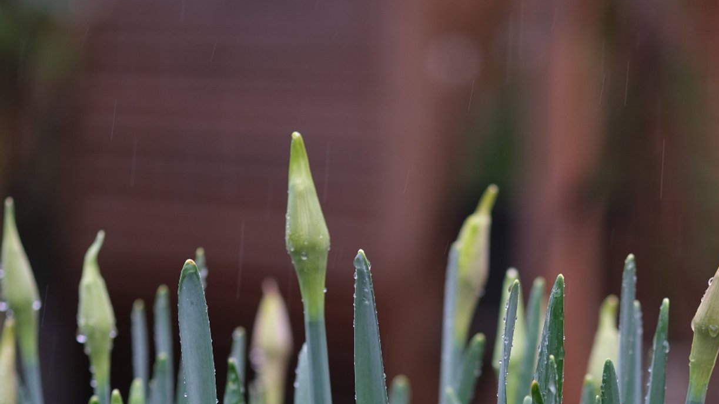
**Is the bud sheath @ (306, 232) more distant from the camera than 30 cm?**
yes

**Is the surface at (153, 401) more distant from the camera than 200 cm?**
no

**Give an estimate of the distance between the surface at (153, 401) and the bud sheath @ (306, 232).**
My estimate is 6.9 in.

